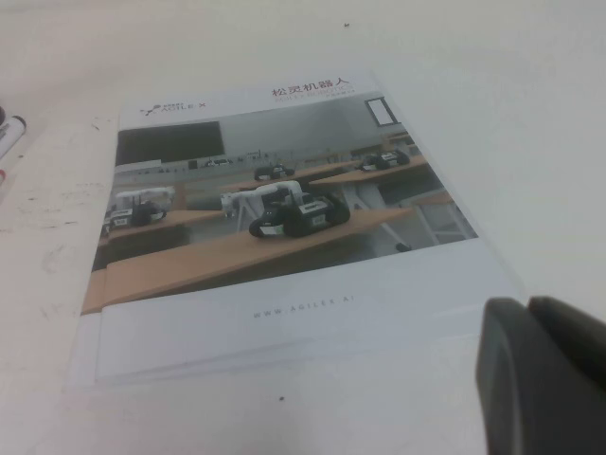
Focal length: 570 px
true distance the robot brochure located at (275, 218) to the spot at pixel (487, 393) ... 0.261 metres
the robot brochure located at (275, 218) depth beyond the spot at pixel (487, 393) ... 0.253 metres
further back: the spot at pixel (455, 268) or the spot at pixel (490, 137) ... the spot at pixel (490, 137)
